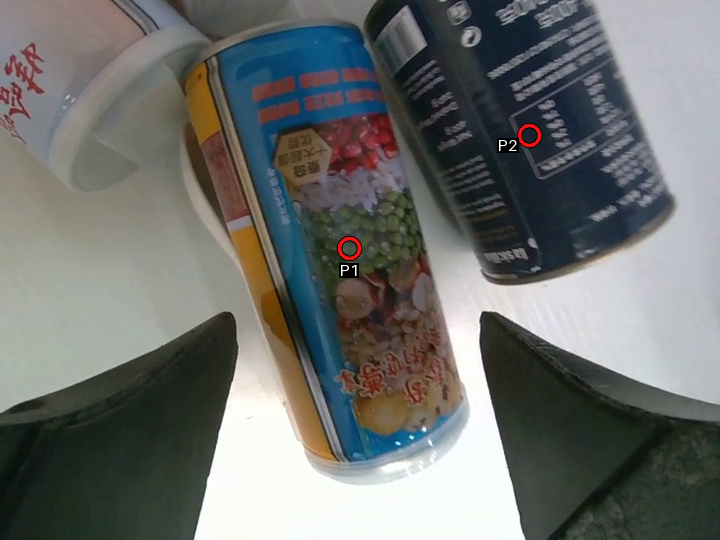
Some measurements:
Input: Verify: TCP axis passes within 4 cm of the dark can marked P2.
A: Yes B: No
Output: B
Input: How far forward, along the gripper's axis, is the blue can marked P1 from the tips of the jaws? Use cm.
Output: 0.9 cm
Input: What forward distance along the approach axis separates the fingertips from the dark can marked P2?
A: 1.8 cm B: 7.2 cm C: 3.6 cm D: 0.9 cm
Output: C
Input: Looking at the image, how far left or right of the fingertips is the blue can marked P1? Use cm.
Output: Left: 0.2 cm
